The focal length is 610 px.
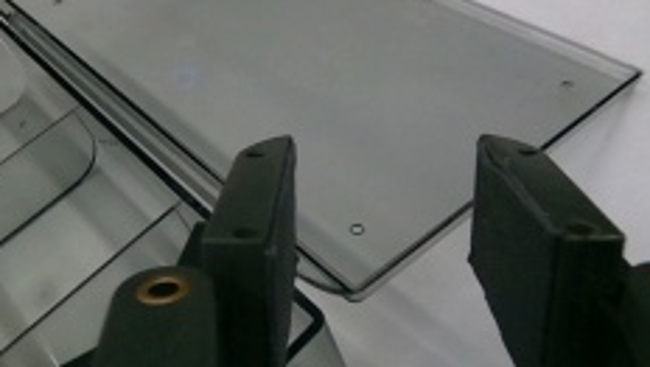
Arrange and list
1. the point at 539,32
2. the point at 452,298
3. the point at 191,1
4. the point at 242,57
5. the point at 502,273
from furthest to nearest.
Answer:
the point at 191,1
the point at 242,57
the point at 539,32
the point at 452,298
the point at 502,273

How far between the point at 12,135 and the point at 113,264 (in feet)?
0.37

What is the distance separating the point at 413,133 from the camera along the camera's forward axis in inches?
7.48

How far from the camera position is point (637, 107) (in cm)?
17.8

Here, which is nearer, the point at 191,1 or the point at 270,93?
the point at 270,93

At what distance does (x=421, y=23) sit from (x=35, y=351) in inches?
6.32

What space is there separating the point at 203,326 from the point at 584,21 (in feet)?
0.62

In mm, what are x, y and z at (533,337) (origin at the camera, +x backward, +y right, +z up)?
(-79, 27, -20)

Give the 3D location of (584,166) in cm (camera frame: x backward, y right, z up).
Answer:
(-17.0, 7.3, 0.5)

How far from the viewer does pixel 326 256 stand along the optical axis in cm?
16.8

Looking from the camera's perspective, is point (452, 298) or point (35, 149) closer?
point (452, 298)

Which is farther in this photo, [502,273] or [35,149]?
[35,149]

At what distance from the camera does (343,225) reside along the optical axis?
0.17 metres

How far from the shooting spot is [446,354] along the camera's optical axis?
0.15m

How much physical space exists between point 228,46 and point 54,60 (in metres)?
0.07

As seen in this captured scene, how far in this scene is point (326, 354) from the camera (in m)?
0.10

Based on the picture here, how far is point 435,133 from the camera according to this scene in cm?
18.8

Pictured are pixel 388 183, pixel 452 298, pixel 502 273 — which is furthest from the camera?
pixel 388 183

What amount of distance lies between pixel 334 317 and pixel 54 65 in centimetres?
10.7

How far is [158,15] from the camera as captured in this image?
25.4 centimetres

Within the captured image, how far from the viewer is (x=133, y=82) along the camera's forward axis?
230mm

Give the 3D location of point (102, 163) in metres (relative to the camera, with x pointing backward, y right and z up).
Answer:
(-0.203, -0.074, 0.007)

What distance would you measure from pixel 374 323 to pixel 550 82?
9.6 centimetres
